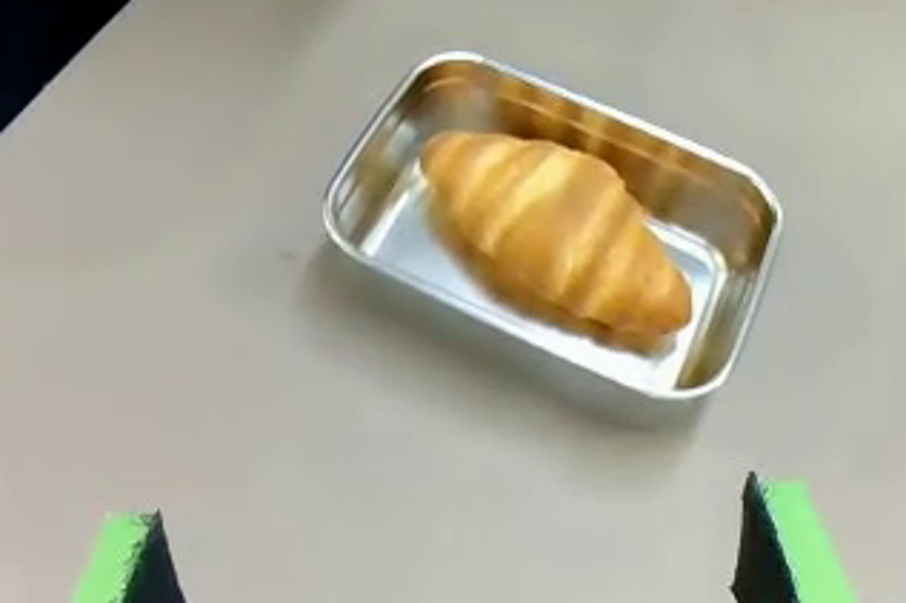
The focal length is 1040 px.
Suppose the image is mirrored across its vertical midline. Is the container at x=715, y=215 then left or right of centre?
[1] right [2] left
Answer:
2
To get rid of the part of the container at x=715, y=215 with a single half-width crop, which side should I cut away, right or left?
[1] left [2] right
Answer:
2
